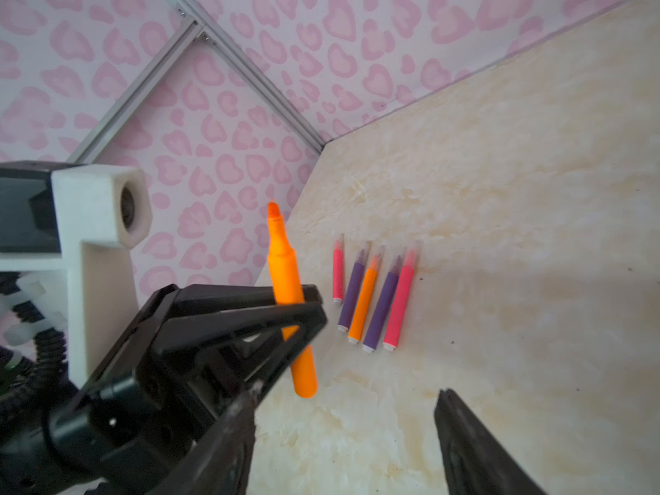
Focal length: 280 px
If the gripper closed right now aiming at the pink pen seen at column 410, row 260, on which side of the gripper, from the camera's view, would the pink pen seen at column 410, row 260 be left behind, left or right?
right
In a sideways sweep starting at the far left edge of the camera view, does the gripper line up with the pink pen seen at column 410, row 260 before or after its current spot?
after
